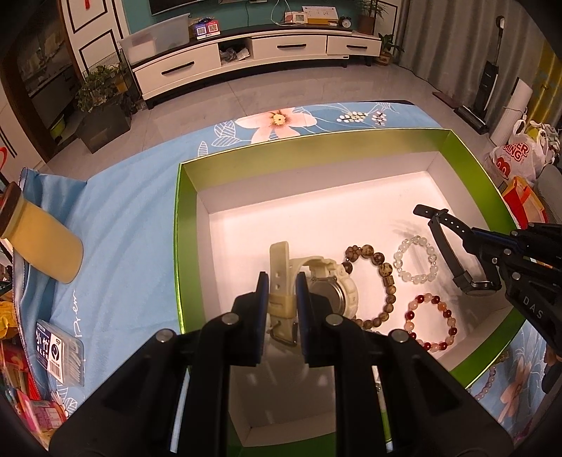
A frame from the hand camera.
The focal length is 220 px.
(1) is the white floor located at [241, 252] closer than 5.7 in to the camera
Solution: No.
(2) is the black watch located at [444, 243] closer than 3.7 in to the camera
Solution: No.
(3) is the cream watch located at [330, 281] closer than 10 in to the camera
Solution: Yes.
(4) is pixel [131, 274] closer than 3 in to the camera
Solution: No.
